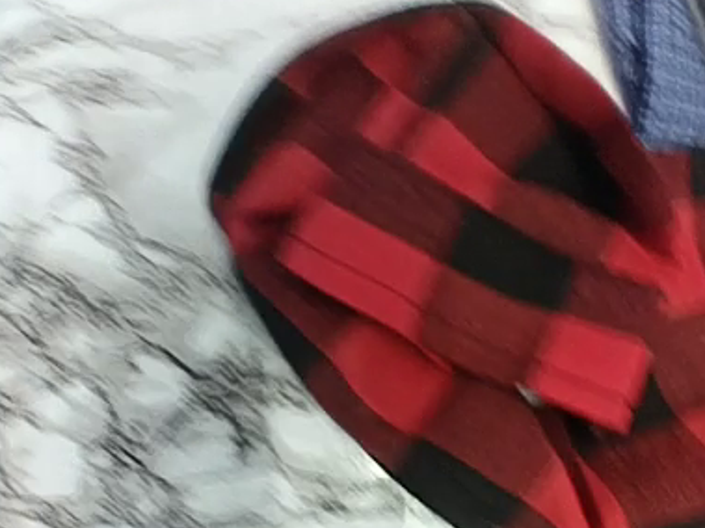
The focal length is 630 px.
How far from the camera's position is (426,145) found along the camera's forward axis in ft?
0.572

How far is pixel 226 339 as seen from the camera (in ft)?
0.622

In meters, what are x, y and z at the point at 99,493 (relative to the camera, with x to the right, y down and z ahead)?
(-0.080, 0.069, 0.175)

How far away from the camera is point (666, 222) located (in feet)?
0.542

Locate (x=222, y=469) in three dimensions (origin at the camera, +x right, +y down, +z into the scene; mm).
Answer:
(-40, 61, 180)

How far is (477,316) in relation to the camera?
0.540ft

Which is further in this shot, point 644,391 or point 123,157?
point 123,157

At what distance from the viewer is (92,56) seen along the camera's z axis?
208mm

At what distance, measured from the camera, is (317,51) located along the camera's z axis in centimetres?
17.9

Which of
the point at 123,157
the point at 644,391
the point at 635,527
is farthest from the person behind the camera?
the point at 123,157

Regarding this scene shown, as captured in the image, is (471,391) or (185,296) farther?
(185,296)

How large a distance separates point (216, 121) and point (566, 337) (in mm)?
131

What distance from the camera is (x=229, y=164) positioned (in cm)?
17.3

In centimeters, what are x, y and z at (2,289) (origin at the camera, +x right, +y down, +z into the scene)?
(-11.6, 0.6, 18.7)

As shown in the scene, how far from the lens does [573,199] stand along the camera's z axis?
17.9 cm

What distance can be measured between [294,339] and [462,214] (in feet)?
0.189

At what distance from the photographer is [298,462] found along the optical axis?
182 mm

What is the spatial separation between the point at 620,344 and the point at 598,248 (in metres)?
0.029

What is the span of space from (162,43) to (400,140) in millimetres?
101

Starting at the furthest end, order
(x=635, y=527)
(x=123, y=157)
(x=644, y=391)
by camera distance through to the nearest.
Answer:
(x=123, y=157)
(x=644, y=391)
(x=635, y=527)

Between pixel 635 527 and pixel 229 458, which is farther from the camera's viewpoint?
pixel 229 458

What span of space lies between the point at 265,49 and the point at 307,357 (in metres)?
0.111

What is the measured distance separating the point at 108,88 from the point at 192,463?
0.129m
